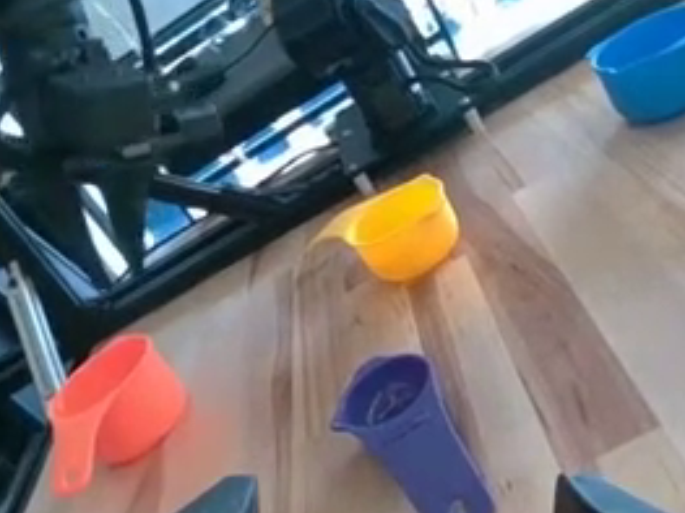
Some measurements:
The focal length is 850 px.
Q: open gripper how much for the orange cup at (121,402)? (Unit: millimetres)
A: 96 millimetres
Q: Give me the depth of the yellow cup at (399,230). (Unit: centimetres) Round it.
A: 53 centimetres
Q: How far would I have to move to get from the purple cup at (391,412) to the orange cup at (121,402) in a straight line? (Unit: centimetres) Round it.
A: 21 centimetres
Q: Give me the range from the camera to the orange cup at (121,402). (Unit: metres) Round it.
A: 0.56 metres
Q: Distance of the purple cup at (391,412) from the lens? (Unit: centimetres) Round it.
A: 44 centimetres
